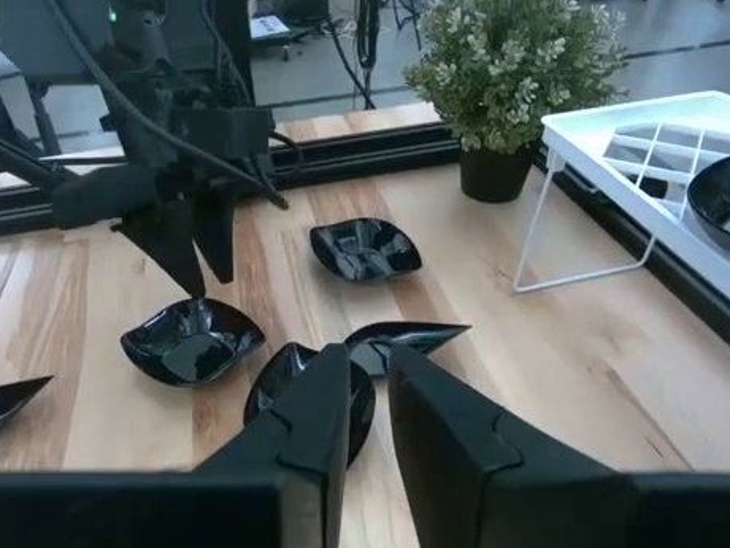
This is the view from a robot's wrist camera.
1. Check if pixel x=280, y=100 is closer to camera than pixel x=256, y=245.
nope
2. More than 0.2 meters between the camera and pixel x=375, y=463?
yep
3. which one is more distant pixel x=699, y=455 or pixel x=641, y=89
Pixel x=641, y=89, I'd say.
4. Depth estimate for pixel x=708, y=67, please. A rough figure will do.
Looks like 3.0 meters.
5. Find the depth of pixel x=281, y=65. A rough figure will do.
Looks like 3.2 meters.
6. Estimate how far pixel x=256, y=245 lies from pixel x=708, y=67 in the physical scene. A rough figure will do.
approx 3.3 meters
